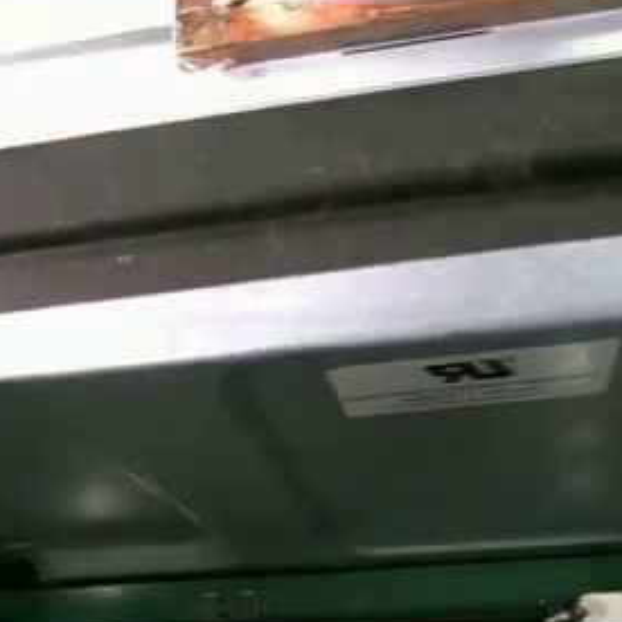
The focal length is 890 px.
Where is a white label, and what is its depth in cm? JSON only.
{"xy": [458, 381], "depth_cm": 9.7}
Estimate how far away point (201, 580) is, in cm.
19.3
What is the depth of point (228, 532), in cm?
16.9
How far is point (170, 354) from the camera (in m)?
0.059
